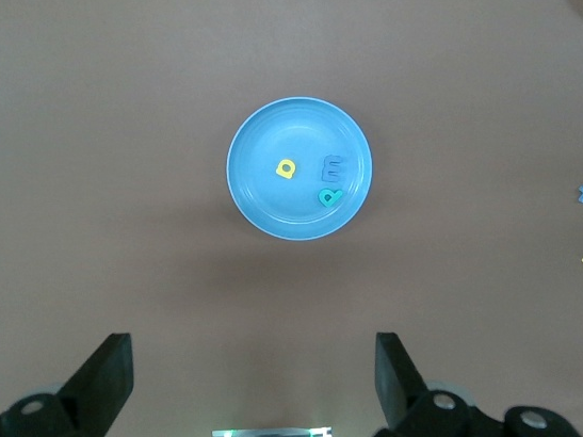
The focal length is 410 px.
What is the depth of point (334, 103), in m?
0.568
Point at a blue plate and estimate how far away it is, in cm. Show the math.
Location: (301, 162)
Edge pixels: (227, 168), (371, 168)
Apparent span = 371 - 227 = 144 px
Physical span ≈ 19.5 cm
Depth = focal length × physical span / apparent span = 410 × 19.5 / 144 = 55.5 cm
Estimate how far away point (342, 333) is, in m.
0.632
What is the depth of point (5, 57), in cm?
54.9
